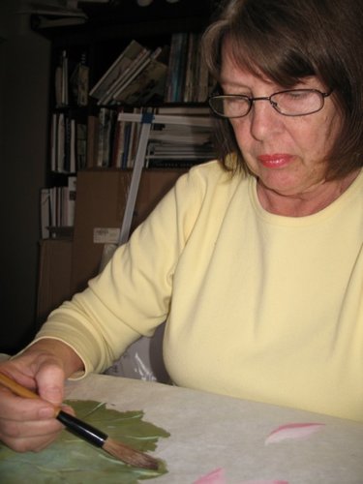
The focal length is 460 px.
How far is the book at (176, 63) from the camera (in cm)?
224.4
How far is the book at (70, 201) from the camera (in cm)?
255.1
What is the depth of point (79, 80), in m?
2.439
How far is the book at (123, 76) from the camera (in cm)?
228.5
